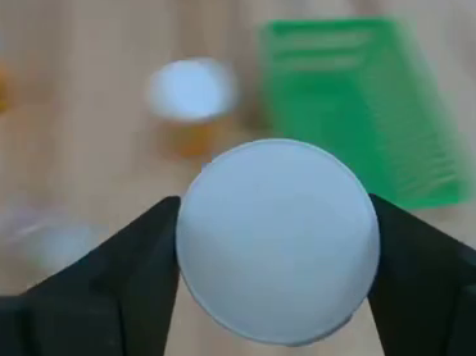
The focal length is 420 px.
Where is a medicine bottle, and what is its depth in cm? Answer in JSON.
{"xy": [276, 242], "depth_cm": 8.5}
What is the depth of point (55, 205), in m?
0.28
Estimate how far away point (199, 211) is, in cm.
8.8
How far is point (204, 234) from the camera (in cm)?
8.7
